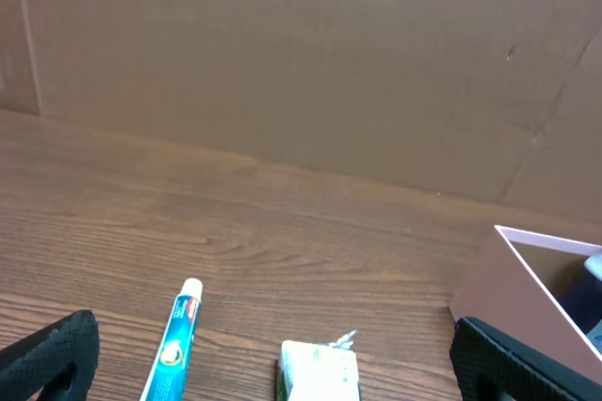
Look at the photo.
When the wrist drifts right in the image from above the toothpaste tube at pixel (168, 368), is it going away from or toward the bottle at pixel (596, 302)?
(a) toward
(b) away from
(a)
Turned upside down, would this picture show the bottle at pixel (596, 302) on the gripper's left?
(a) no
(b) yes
(b)
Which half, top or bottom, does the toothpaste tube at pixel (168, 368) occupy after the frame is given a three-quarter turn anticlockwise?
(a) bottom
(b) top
(b)
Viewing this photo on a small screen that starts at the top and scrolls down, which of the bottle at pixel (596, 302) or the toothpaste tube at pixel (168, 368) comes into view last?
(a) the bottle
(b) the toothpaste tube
(b)
